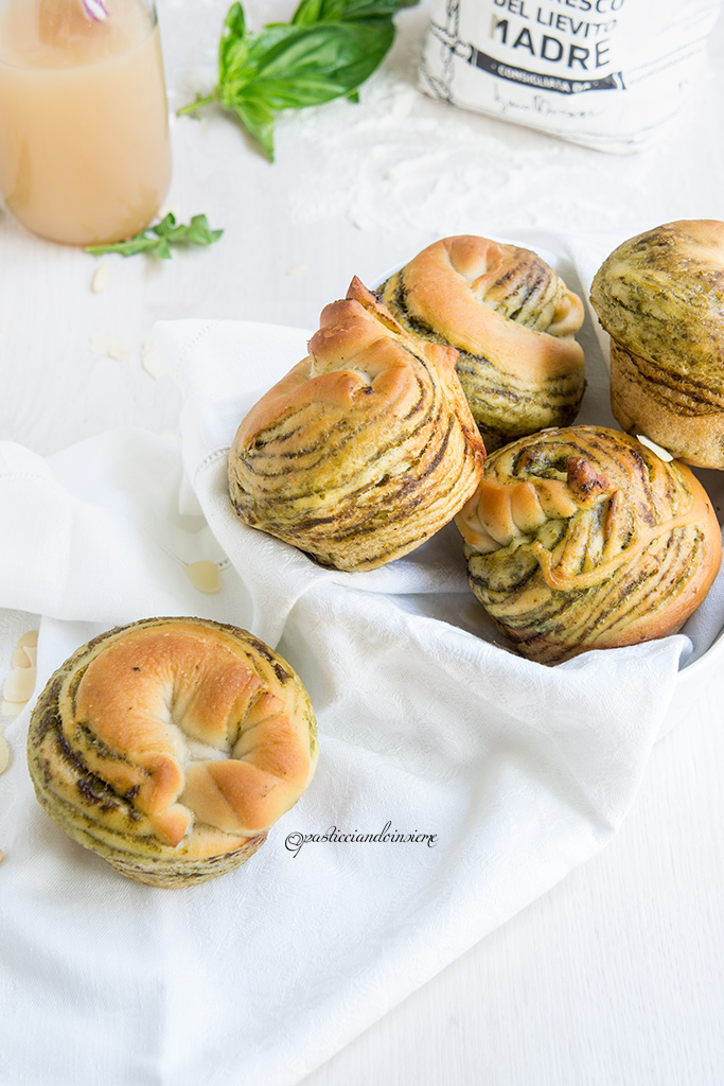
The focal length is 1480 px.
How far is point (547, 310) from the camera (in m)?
0.438
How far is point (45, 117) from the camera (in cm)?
52.3
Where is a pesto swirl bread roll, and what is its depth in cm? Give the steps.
Location: (358, 443)
Edge pixels: (302, 549), (412, 339)
Apparent size = √((412 − 302)² + (549 − 339)²) = 237 px
Actual size ≈ 6.4 cm
Depth = focal length × actual size / apparent size = 1480 × 6.4 / 237 = 40.0 cm
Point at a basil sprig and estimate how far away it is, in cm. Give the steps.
Location: (162, 238)
Edge pixels: (87, 252), (223, 230)
Apparent size = √((223 − 87)² + (252 − 230)²) = 138 px
Actual size ≈ 5.3 cm
Depth = focal length × actual size / apparent size = 1480 × 5.3 / 138 = 56.8 cm
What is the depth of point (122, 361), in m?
0.545
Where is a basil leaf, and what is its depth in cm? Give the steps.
Location: (311, 64)
Edge pixels: (219, 94), (393, 38)
Apparent size = √((393 − 219)² + (94 − 38)²) = 183 px
Actual size ≈ 7.5 cm
Depth = focal length × actual size / apparent size = 1480 × 7.5 / 183 = 60.7 cm
